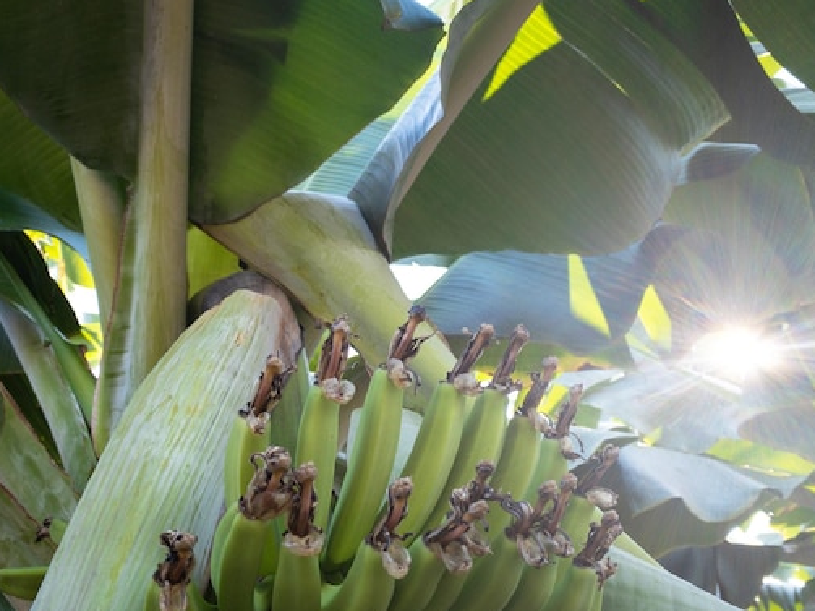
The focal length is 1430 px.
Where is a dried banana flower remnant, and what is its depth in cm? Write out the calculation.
Pixel: (389, 530)
Edge pixels: (391, 576), (397, 478)
Size in the image = √((397 - 391)² + (576 - 478)²) = 98 px
Physical size ≈ 6.0 cm
Depth = focal length × physical size / size in the image = 1430 × 6.0 / 98 = 87.6 cm
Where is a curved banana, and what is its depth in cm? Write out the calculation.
Pixel: (324, 415)
Edge pixels: (316, 524), (337, 318)
Size in the image = √((337 - 316)² + (524 - 318)²) = 207 px
Physical size ≈ 13.7 cm
Depth = focal length × physical size / size in the image = 1430 × 13.7 / 207 = 94.6 cm
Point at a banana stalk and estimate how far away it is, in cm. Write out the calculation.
Pixel: (315, 279)
Edge pixels: (260, 208), (448, 367)
Size in the image = √((448 - 260)² + (367 - 208)²) = 246 px
Physical size ≈ 20.8 cm
Depth = focal length × physical size / size in the image = 1430 × 20.8 / 246 = 120.9 cm
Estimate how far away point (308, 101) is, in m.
1.214
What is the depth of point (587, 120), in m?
1.371
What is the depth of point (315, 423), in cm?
95.1
